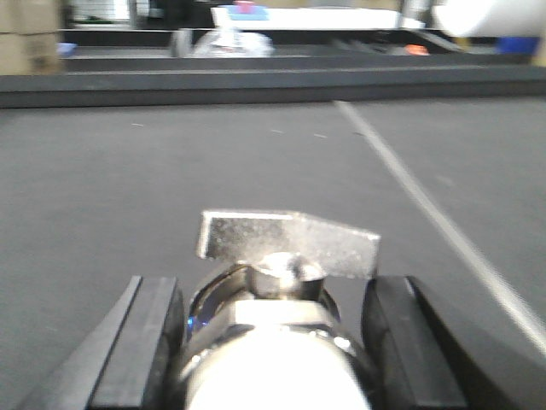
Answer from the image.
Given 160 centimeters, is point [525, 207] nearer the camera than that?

yes

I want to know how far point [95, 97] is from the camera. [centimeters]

97.6 centimeters

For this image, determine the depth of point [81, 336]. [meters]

0.462 meters

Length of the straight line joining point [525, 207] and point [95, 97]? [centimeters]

89.3 centimeters

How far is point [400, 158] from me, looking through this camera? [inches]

33.1 inches

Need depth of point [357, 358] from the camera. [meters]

0.092 meters

